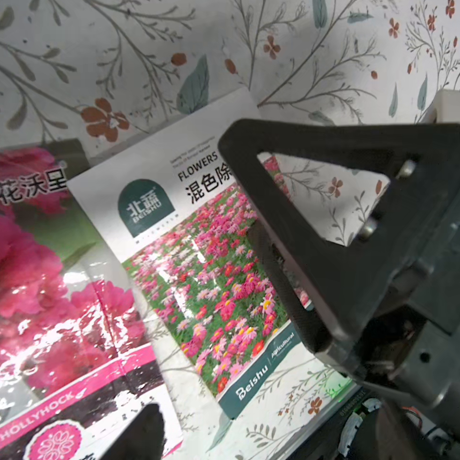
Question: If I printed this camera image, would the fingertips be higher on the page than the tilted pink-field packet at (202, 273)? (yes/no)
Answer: no

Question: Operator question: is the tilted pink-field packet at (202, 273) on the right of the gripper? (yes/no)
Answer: no

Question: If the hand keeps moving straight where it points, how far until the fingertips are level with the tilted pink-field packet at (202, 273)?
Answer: approx. 10.0 centimeters

